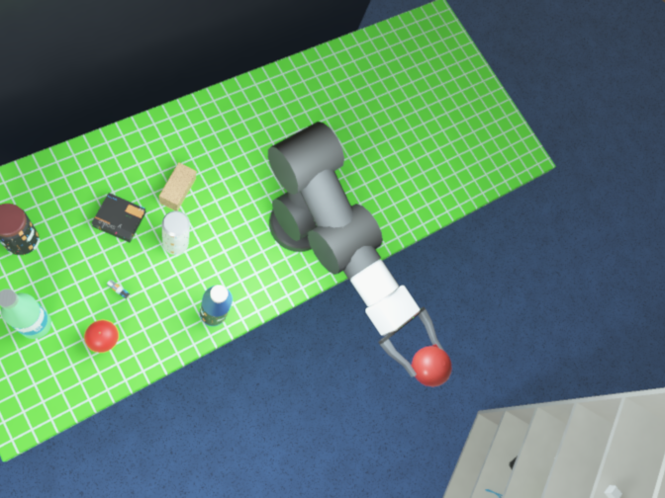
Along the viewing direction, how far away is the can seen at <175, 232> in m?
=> 1.22
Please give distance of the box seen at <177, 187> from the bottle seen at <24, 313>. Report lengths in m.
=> 0.41
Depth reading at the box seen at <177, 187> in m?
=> 1.34
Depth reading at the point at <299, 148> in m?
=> 1.15
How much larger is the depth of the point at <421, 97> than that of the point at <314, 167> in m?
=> 0.45
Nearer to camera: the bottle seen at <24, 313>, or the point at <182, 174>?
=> bottle seen at <24, 313>
